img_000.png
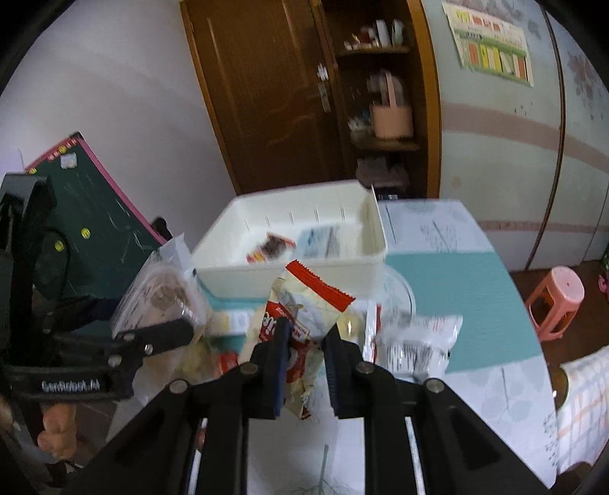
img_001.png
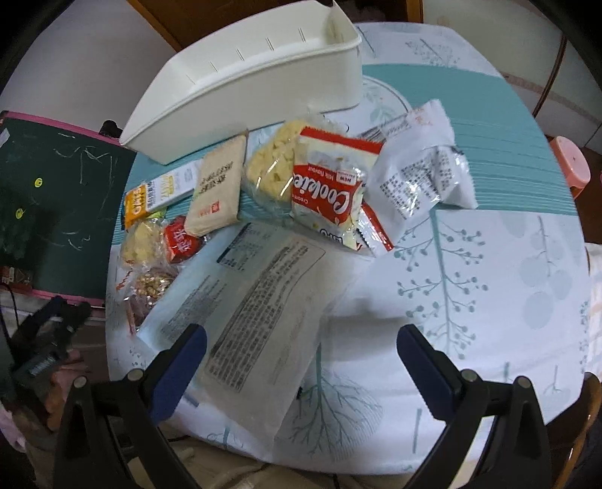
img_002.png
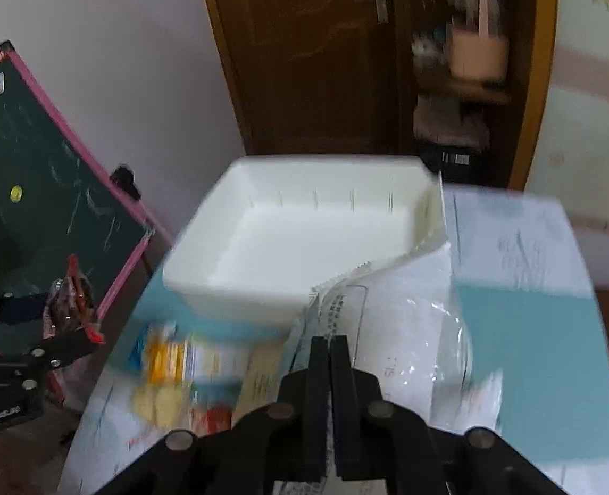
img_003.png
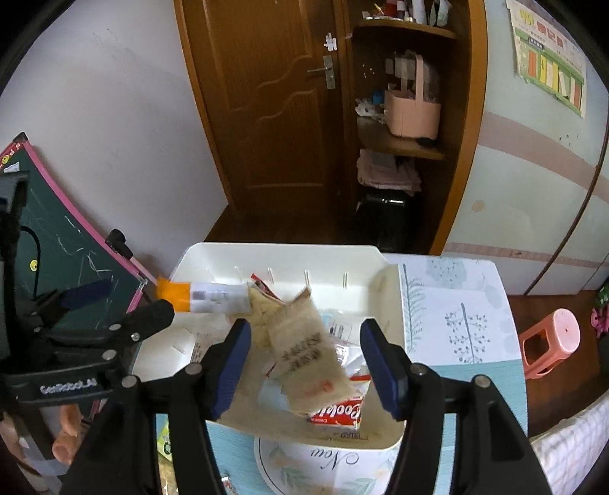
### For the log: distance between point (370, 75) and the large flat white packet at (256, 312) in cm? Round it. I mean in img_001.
About 30 cm apart.

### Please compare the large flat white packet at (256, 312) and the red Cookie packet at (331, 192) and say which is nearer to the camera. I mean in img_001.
I'd say the large flat white packet.

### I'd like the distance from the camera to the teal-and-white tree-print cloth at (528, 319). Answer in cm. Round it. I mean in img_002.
Its depth is about 32 cm.

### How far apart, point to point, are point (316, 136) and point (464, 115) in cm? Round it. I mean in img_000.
Best guess: 98 cm.

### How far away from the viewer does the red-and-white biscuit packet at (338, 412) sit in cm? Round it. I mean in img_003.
About 21 cm.

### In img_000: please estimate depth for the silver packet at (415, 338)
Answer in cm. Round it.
22 cm from the camera.

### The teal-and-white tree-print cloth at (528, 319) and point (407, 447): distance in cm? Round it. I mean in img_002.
Just about 37 cm.

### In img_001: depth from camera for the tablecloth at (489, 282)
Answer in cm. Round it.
Roughly 14 cm from the viewpoint.

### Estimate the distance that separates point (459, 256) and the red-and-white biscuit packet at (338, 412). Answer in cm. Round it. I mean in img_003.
Straight line: 90 cm.

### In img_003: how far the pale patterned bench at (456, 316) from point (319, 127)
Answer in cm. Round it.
About 120 cm apart.

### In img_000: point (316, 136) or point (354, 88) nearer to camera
I'd say point (354, 88).

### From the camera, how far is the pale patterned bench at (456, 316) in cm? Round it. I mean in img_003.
The pale patterned bench at (456, 316) sits about 31 cm away.

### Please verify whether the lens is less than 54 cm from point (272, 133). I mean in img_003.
no

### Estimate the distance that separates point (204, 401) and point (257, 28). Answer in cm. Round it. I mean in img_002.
Estimated: 154 cm.

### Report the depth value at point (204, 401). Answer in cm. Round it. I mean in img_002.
I'd say 33 cm.

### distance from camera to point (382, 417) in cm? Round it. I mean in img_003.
Approximately 20 cm.

